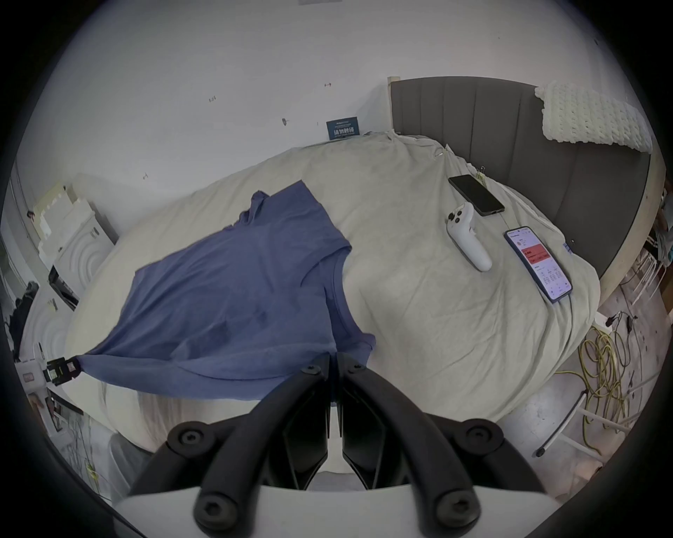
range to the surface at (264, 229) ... 407 millimeters
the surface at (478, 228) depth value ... 318 millimeters
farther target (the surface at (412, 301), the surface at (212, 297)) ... The surface at (212, 297)
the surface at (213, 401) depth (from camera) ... 199 millimeters
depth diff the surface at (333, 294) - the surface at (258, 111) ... -503 millimeters
